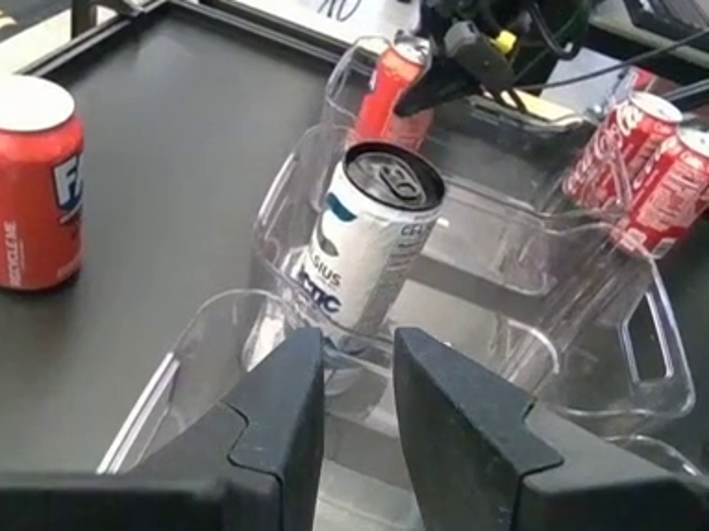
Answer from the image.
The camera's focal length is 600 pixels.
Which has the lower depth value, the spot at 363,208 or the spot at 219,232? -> the spot at 363,208
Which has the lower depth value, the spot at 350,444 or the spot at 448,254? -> the spot at 350,444
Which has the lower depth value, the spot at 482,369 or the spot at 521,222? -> the spot at 482,369
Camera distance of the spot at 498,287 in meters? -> 0.530 m
